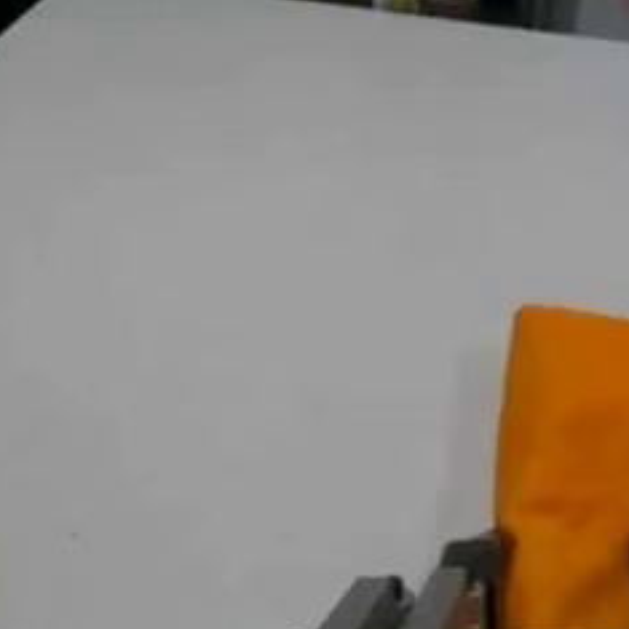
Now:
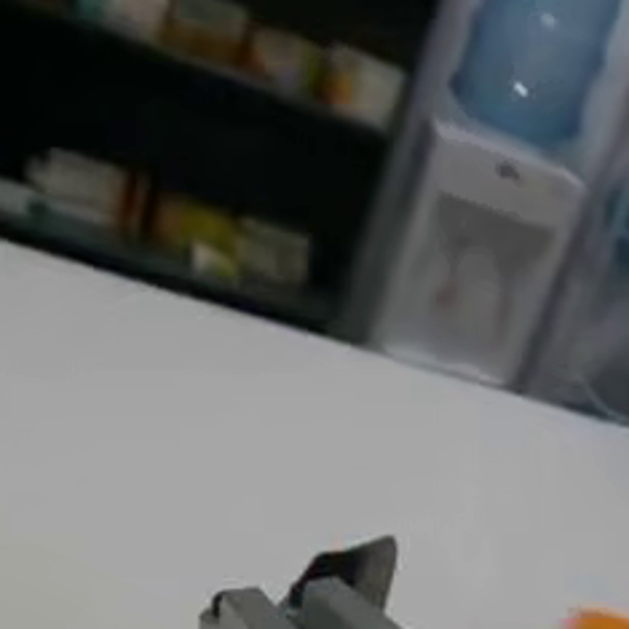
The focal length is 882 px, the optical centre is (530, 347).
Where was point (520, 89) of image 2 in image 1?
out of view
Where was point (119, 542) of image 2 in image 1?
out of view
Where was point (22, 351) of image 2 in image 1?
[416, 108]
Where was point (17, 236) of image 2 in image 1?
hidden
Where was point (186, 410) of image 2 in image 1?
[591, 141]
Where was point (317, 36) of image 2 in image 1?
out of view
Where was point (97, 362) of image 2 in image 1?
[482, 107]
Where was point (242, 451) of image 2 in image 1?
out of view
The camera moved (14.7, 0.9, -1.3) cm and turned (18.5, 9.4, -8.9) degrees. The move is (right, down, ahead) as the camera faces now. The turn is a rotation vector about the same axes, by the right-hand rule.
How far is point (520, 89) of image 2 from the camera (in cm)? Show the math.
In image 1: out of view, so can't triangulate
Estimated depth ~ 165.7 cm
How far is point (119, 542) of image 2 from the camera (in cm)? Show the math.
In image 1: out of view, so can't triangulate
Estimated depth ~ 35.7 cm
